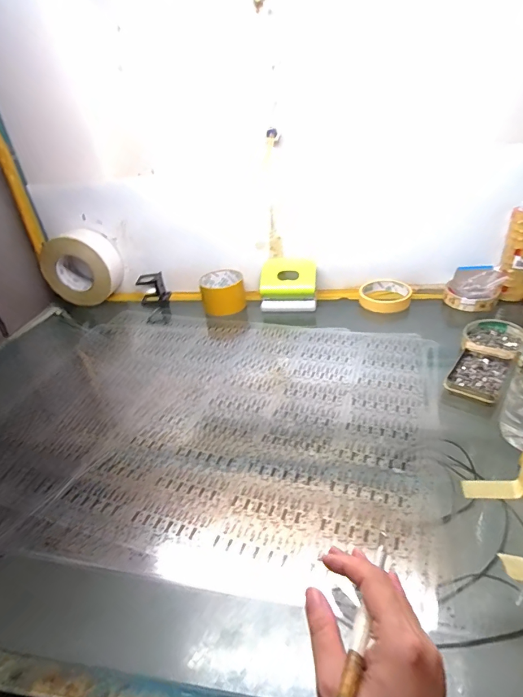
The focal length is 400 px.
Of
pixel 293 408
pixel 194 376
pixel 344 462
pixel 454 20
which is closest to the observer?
pixel 344 462

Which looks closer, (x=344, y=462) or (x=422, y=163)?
(x=344, y=462)

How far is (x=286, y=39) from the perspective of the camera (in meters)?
0.72

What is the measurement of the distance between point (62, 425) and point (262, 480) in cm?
29.3

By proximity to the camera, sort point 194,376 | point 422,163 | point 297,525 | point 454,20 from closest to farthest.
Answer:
point 297,525 < point 194,376 < point 454,20 < point 422,163

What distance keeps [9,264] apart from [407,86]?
1.17 meters

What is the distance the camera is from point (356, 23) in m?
0.74

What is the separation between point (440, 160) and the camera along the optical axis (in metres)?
0.90

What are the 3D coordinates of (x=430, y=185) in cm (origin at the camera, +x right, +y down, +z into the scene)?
(38.8, -37.4, 92.5)

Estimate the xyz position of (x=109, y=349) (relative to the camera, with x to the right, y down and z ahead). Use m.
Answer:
(-0.265, 0.002, 0.700)

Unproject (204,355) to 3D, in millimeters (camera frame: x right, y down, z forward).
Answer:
(-91, 11, 637)

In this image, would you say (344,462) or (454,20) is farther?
(454,20)

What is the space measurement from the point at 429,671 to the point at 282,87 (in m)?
0.88

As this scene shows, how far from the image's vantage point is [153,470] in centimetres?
45.3

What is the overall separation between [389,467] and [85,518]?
31.6 centimetres

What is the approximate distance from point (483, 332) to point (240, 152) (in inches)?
23.64

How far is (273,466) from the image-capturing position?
437 millimetres

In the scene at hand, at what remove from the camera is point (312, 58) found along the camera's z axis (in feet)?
2.48

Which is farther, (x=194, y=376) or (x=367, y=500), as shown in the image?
(x=194, y=376)

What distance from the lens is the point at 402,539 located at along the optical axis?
0.35 meters

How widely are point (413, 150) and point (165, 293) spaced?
0.63 metres

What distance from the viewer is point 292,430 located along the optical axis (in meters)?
0.48

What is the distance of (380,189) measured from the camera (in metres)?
0.93
